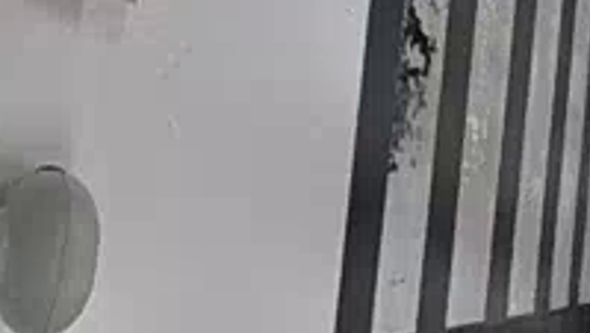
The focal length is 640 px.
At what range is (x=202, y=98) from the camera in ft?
1.277

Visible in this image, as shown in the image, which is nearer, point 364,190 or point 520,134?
point 364,190

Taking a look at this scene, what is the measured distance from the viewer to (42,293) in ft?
0.786

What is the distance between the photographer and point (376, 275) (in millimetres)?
2360

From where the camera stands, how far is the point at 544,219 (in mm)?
4303

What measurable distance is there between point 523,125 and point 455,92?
1053 millimetres

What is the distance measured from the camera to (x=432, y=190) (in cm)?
275.2

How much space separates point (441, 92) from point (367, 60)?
65.2 cm

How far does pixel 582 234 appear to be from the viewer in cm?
528.7

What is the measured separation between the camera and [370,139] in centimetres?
227.2

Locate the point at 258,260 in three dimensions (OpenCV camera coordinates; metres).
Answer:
(-0.027, 0.066, 0.448)

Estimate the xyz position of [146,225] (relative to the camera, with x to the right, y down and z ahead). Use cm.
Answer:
(-8.4, 3.3, 35.4)

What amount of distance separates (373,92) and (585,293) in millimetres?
4068

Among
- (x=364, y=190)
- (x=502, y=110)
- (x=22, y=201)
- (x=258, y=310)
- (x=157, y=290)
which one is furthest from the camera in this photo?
(x=502, y=110)

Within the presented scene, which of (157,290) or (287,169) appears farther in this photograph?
(287,169)

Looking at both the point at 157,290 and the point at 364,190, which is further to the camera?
the point at 364,190

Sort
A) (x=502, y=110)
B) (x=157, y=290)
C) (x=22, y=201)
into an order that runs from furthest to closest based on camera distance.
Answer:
(x=502, y=110) > (x=157, y=290) > (x=22, y=201)

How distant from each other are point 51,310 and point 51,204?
0.042 metres

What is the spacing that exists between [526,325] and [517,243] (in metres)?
0.606

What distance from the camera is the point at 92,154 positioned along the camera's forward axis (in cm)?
31.9

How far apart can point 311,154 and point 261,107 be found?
0.245ft

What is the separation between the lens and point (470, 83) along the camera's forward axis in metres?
3.056

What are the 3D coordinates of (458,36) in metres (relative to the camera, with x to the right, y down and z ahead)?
(0.679, -0.555, 2.907)
